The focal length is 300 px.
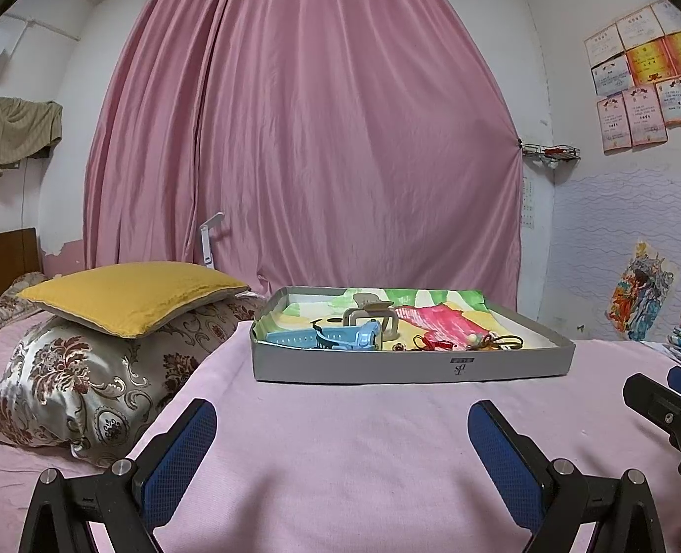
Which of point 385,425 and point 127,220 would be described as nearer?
point 385,425

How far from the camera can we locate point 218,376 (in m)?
0.235

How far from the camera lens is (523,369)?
0.251 m

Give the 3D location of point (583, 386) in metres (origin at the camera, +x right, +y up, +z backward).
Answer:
(0.267, -0.110, -0.237)

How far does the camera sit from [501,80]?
1227mm

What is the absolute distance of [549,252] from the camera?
4.452ft

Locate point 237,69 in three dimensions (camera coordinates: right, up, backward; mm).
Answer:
(-525, 1102, -1257)

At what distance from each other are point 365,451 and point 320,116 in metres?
1.396

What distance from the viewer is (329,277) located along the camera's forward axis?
1404 mm

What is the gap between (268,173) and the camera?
132.2 centimetres

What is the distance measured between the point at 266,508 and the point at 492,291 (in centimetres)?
149.2

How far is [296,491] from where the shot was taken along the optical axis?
126 mm

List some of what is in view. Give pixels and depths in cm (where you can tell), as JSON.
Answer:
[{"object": "bed", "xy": [348, 447], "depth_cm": 16.5}, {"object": "patterned pillow", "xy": [86, 368], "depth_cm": 34.9}, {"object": "yellow pillow", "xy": [130, 294], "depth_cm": 46.0}, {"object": "pink curtain", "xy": [308, 145], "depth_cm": 129.6}, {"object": "light blue watch", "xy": [328, 336]}, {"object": "shallow grey box", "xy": [412, 368], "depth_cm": 24.0}]

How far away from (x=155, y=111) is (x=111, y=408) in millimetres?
1594

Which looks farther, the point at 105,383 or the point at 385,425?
the point at 105,383

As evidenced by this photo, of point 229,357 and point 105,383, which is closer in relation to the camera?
point 229,357

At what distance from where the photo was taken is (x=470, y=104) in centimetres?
121.5

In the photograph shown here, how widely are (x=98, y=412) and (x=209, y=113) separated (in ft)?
4.705
